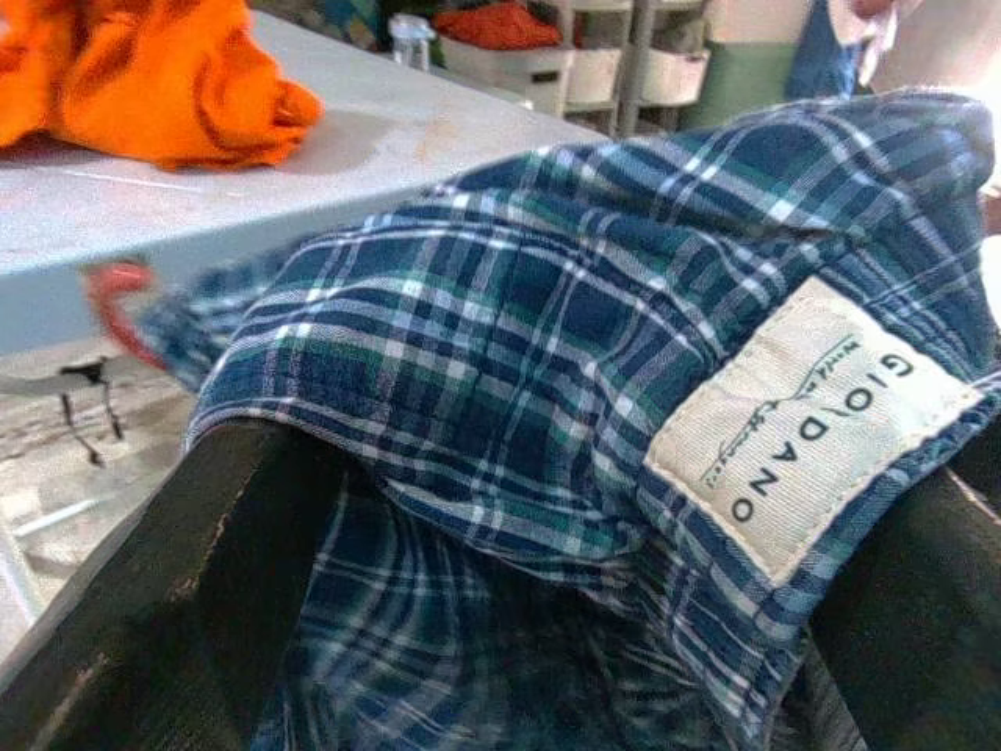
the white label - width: 2.1 cm
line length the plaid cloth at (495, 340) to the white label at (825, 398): 4.3 cm
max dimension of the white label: 3.0 cm
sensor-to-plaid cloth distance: 9.2 cm
